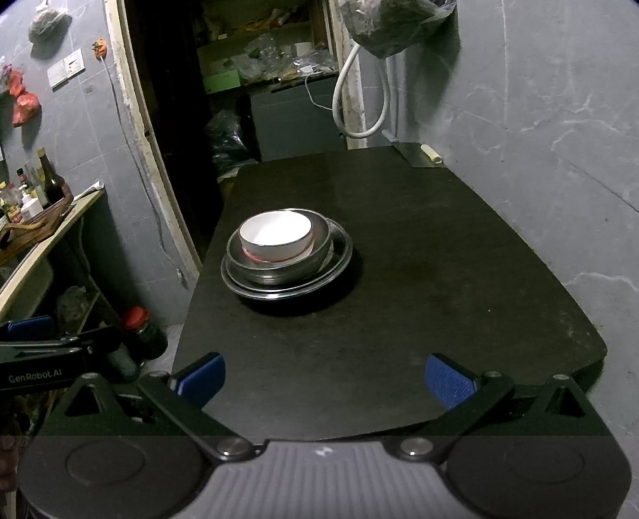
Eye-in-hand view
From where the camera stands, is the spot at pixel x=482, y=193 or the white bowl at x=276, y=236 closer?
white bowl at x=276, y=236
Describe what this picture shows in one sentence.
A robot gripper with blue finger pads faces a dark table holding a stack of dishes, in a grey-walled room with a cluttered shelf on the left and a doorway behind.
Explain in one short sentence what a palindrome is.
A palindrome is a word or phrase that reads the same forwards and backwards.
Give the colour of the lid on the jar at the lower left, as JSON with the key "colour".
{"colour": "red"}
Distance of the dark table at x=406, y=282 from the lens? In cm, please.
34.7
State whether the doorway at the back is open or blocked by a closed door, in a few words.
It is open.
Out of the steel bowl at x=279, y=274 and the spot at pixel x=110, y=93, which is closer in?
steel bowl at x=279, y=274
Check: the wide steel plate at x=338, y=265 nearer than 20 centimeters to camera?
no
